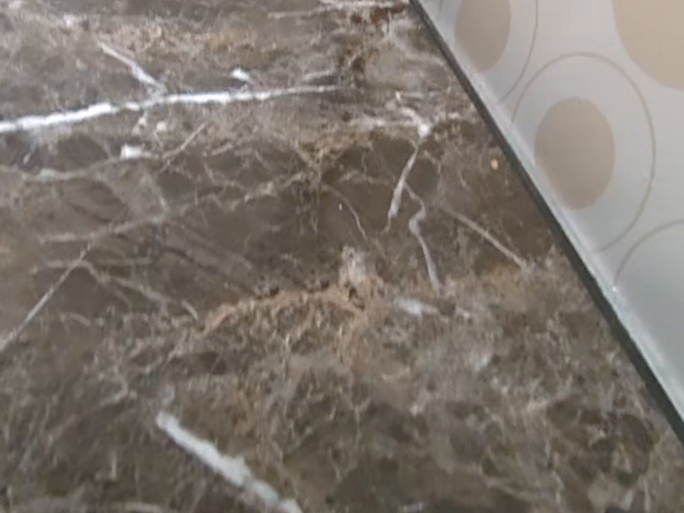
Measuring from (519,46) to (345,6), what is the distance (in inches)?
4.53

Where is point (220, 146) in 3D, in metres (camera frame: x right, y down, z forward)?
(-0.051, -0.043, 0.264)

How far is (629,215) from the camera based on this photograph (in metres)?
0.345

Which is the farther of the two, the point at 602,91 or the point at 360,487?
the point at 602,91

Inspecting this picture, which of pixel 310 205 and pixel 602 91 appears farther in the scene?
pixel 602 91

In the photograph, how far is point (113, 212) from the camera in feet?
0.751

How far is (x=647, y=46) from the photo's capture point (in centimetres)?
32.5

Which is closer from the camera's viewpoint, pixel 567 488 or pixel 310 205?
pixel 567 488

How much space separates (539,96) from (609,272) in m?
0.102

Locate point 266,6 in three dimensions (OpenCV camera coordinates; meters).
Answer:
(-0.041, -0.125, 0.333)

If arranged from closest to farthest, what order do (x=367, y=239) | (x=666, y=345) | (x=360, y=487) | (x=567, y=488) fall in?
1. (x=360, y=487)
2. (x=567, y=488)
3. (x=367, y=239)
4. (x=666, y=345)

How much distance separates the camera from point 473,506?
211mm

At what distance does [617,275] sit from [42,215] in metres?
0.280

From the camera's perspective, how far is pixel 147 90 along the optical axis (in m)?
0.270

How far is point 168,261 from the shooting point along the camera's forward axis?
0.739 ft

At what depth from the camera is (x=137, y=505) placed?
0.588 feet

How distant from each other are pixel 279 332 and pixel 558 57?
0.804ft

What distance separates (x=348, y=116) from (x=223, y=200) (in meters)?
0.082

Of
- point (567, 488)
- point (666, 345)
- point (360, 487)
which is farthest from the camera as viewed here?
point (666, 345)

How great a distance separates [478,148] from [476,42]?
149 mm

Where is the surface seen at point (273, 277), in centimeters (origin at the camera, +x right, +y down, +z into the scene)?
(-2.6, 0.6, 23.6)

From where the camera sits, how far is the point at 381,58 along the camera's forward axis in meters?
0.336

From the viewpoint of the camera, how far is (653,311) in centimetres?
33.9
